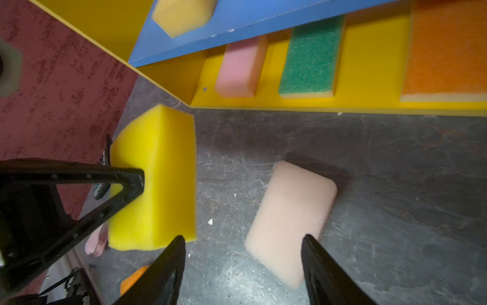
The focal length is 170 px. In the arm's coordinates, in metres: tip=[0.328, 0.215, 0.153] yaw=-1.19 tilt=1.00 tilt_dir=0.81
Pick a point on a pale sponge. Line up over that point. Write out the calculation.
Pale sponge: at (293, 212)
Where the gripper would land: (294, 235)
Offset right in the image ≈ 0.001 m
Offset up in the image ≈ 0.022 m
Image right, in the arm's axes = (cos(yaw), sin(yaw)) = (cos(-1.19), sin(-1.19)) = (0.372, -0.928)
Image up, in the arm's axes = (-sin(yaw), cos(yaw)) = (0.928, 0.372)
Move = offset right · image right + offset up · image up = 0.001 · (0.372, -0.928) + 0.022 · (0.928, 0.372) = (0.021, 0.007) m
Goal = tip + move = (0.328, 0.215) + (0.021, 0.007) = (0.349, 0.222) m
Distance to move = √(0.021² + 0.007²) = 0.022 m
Lined up already (within 0.02 m)? 0.022 ≥ 0.02, so no
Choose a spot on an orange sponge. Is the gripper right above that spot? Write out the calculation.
Orange sponge: at (440, 47)
Where the gripper would land: (294, 235)
Offset right in the image ≈ 0.158 m
Offset up in the image ≈ 0.152 m
Image right, in the arm's axes = (cos(yaw), sin(yaw)) = (cos(-1.19), sin(-1.19)) = (0.372, -0.928)
Image up, in the arm's axes = (-sin(yaw), cos(yaw)) = (0.928, 0.372)
Move = offset right · image right + offset up · image up = 0.158 · (0.372, -0.928) + 0.152 · (0.928, 0.372) = (0.200, -0.090) m
Goal = tip + move = (0.328, 0.215) + (0.200, -0.090) = (0.528, 0.125) m
Distance to move = √(0.200² + (-0.090)²) = 0.219 m
Lined up (within 0.02 m)? 0.219 ≥ 0.02, so no
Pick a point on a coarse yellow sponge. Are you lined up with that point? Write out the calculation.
Coarse yellow sponge: at (180, 16)
Where the gripper would land: (294, 235)
Offset right in the image ≈ -0.050 m
Offset up in the image ≈ 0.189 m
Image right, in the arm's axes = (cos(yaw), sin(yaw)) = (cos(-1.19), sin(-1.19)) = (0.372, -0.928)
Image up, in the arm's axes = (-sin(yaw), cos(yaw)) = (0.928, 0.372)
Move = offset right · image right + offset up · image up = -0.050 · (0.372, -0.928) + 0.189 · (0.928, 0.372) = (0.157, 0.117) m
Goal = tip + move = (0.328, 0.215) + (0.157, 0.117) = (0.485, 0.332) m
Distance to move = √(0.157² + 0.117²) = 0.196 m
Lined up (within 0.02 m)? 0.196 ≥ 0.02, so no
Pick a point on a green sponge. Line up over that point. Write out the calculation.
Green sponge: at (308, 76)
Where the gripper would land: (294, 235)
Offset right in the image ≈ 0.044 m
Offset up in the image ≈ 0.174 m
Image right, in the arm's axes = (cos(yaw), sin(yaw)) = (cos(-1.19), sin(-1.19)) = (0.372, -0.928)
Image up, in the arm's axes = (-sin(yaw), cos(yaw)) = (0.928, 0.372)
Move = offset right · image right + offset up · image up = 0.044 · (0.372, -0.928) + 0.174 · (0.928, 0.372) = (0.178, 0.024) m
Goal = tip + move = (0.328, 0.215) + (0.178, 0.024) = (0.506, 0.239) m
Distance to move = √(0.178² + 0.024²) = 0.180 m
Lined up already (within 0.02 m)? 0.180 ≥ 0.02, so no
